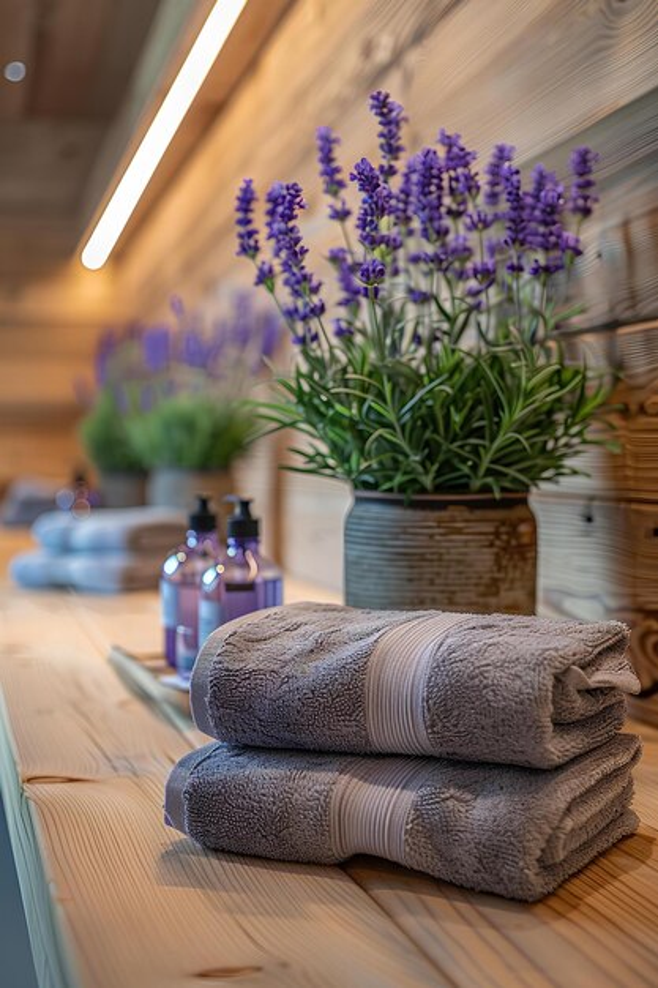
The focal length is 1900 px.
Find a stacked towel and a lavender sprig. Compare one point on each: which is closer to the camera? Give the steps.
Stacked towel: at (441, 733), depth ~ 117.0 cm
Lavender sprig: at (332, 174), depth ~ 156.7 cm
Depths: 117.0 < 156.7
Closer to the camera: stacked towel
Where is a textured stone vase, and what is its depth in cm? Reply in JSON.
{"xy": [441, 553], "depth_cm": 148.9}
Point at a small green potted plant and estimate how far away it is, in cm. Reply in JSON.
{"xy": [431, 357], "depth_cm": 154.8}
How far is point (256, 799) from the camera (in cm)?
121.1
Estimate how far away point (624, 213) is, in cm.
152.4
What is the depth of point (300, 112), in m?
2.331
